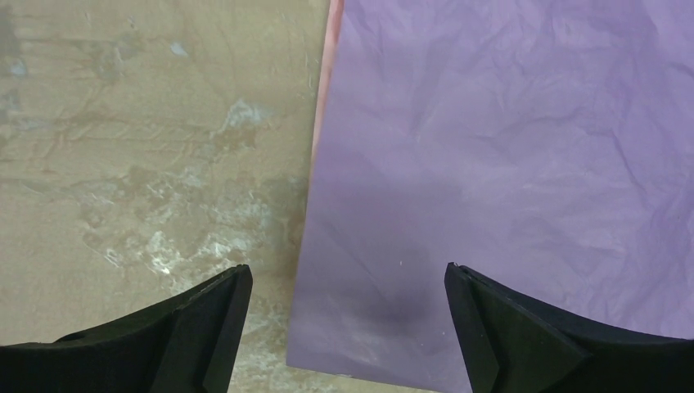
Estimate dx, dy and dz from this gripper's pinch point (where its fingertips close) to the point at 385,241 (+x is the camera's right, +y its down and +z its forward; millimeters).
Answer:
(19, -5, 41)

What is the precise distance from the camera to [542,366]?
2.99 inches

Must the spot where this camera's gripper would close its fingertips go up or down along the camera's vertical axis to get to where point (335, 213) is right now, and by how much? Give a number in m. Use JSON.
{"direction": "up", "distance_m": 0.020}

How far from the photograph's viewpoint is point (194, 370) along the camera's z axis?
3.72 inches

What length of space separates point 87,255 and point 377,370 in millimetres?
160

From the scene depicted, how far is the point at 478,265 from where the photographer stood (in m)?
0.20

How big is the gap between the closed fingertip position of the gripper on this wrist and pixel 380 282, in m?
0.05

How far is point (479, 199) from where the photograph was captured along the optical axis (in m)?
0.19

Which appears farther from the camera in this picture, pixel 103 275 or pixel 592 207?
pixel 592 207

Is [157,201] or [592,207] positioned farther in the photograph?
[592,207]

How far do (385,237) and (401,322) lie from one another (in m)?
0.05

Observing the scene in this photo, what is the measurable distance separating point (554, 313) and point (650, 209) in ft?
0.56

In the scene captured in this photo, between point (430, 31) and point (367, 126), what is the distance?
63 millimetres

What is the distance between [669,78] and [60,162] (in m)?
0.34

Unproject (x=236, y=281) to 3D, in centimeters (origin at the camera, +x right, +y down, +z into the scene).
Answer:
(-4.3, 2.9, 12.9)

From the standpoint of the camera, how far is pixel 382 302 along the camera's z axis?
0.19 meters

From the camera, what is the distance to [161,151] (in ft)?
0.58

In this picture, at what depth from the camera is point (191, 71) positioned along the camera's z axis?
0.587 ft

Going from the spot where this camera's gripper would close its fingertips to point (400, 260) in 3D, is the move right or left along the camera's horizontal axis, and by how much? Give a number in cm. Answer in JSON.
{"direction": "right", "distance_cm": 2.7}

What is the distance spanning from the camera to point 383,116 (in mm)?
184

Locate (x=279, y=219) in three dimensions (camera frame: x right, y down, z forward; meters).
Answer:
(-0.039, 0.009, 0.185)

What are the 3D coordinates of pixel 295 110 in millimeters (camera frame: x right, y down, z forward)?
(-31, -47, 185)

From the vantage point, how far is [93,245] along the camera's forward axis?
0.17 metres

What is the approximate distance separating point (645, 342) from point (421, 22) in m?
0.18

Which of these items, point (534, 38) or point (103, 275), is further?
point (534, 38)
